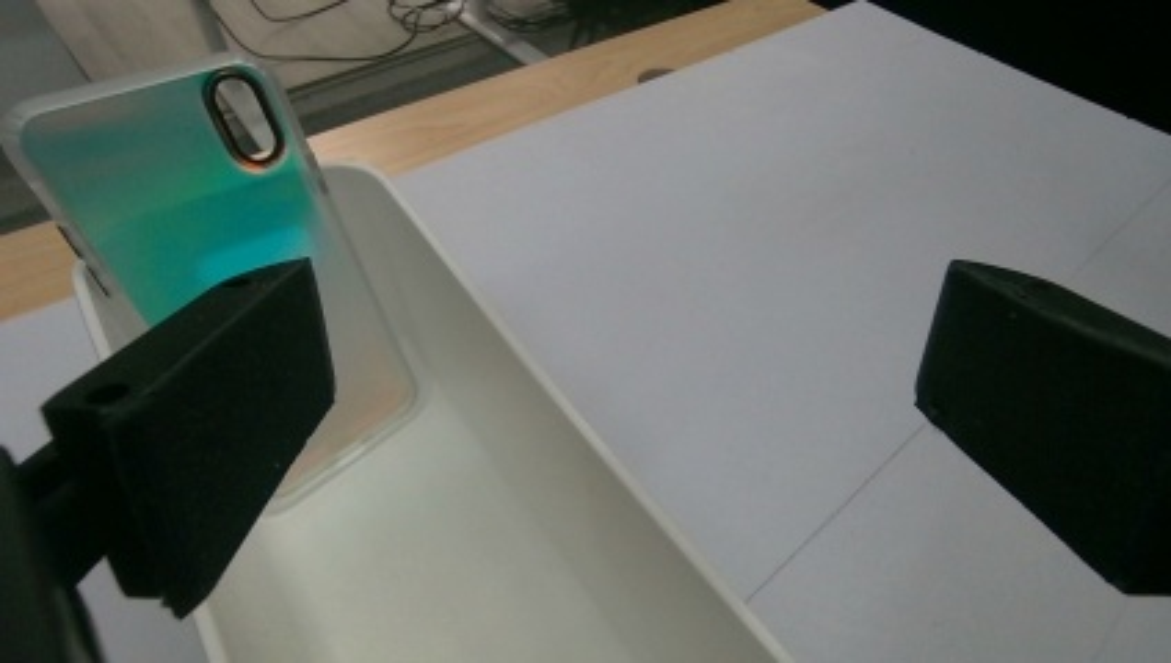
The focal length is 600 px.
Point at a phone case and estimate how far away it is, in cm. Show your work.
Position in the image: (183, 197)
Edges: (139, 310), (321, 185)
Size in the image = sqrt((321 - 139)^2 + (310 - 185)^2) = 221 px
Physical size ≈ 7.0 cm
Distance = focal length * physical size / size in the image = 600 * 7.0 / 221 = 19.0 cm
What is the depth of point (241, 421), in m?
0.069
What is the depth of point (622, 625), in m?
0.203
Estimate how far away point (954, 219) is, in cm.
37.6
